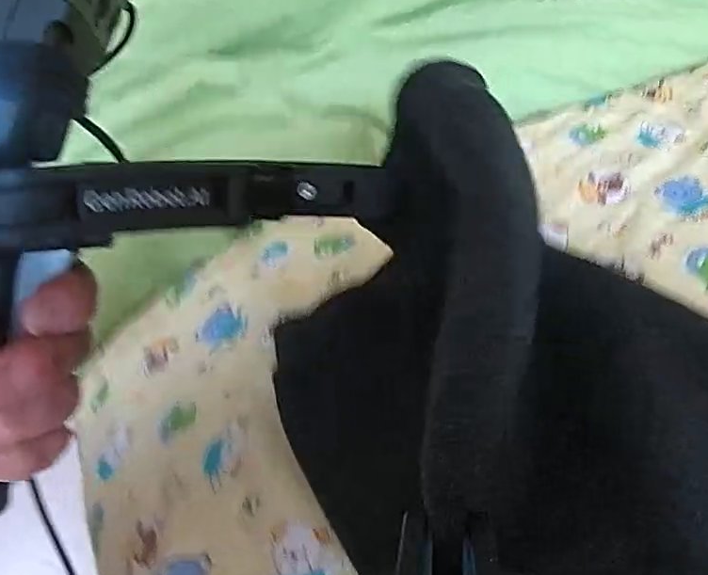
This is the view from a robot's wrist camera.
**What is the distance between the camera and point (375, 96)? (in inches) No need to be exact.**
Close to 15 in.

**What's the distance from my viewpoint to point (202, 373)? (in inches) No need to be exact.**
Looks like 12 in.

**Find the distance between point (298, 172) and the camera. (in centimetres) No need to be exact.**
Roughly 17 cm.

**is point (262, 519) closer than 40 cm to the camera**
Yes.

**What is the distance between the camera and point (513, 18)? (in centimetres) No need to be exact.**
The camera is 40 cm from point (513, 18).

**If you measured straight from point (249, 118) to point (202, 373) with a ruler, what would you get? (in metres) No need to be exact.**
Looks like 0.22 m.

